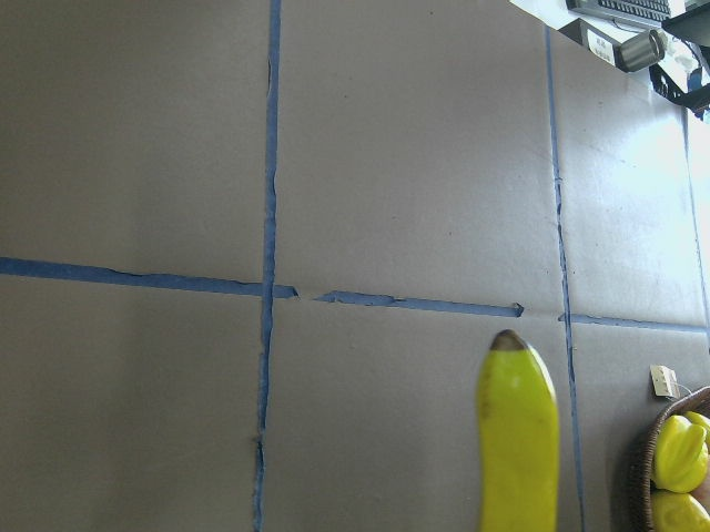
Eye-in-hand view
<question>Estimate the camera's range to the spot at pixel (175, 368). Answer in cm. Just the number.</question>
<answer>34.7</answer>
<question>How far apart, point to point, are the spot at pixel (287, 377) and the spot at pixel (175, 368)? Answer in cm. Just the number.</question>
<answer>8.5</answer>
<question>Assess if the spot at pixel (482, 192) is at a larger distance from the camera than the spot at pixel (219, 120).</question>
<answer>Yes.</answer>
